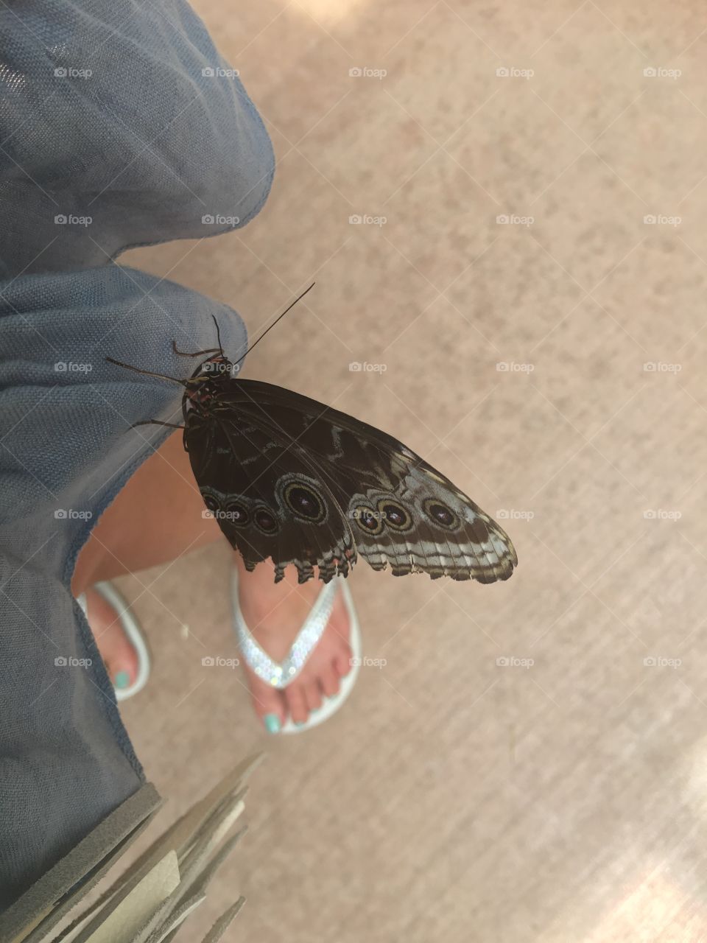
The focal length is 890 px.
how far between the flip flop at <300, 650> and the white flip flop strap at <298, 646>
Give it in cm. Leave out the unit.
0.3
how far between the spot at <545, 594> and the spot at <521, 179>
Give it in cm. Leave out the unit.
31.3
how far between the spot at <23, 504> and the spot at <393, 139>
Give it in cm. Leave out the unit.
41.3
